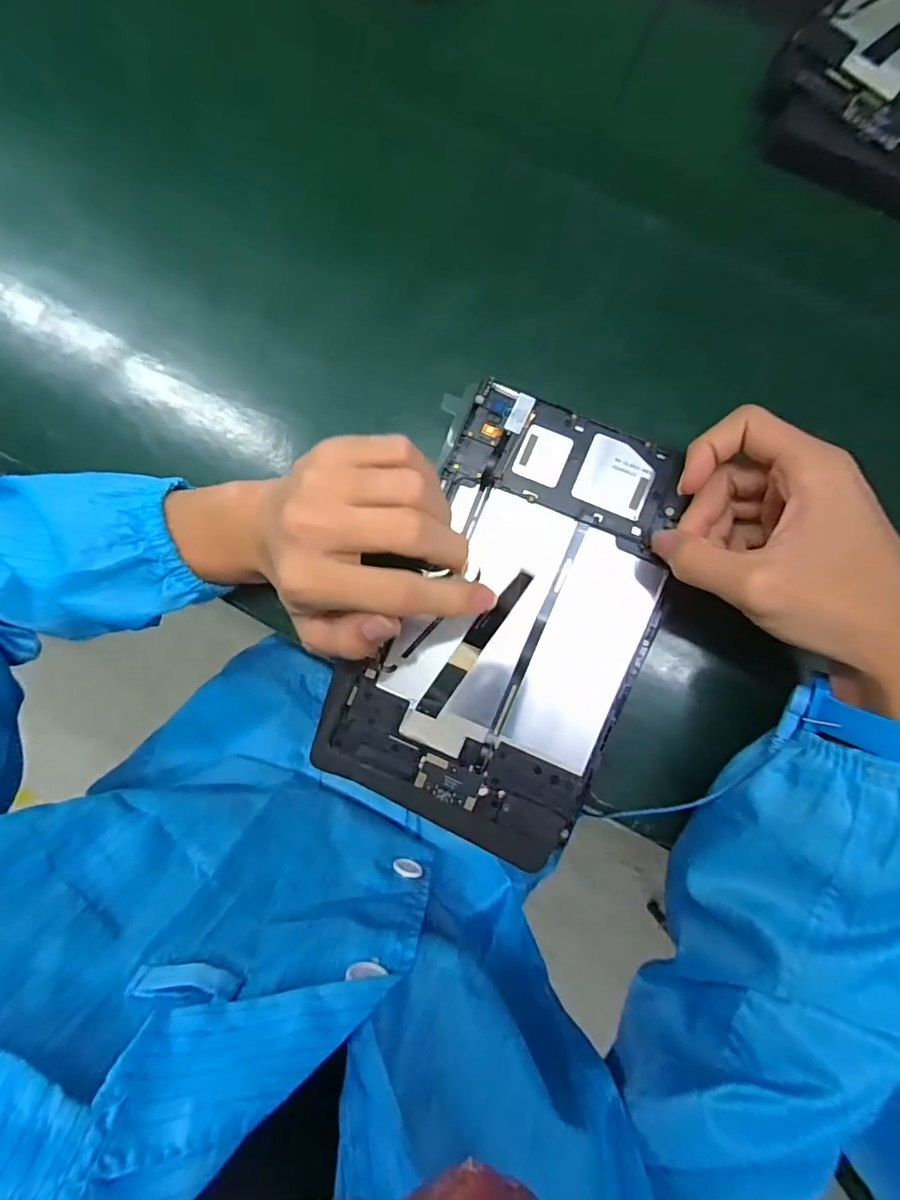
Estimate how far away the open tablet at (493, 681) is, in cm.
30.2
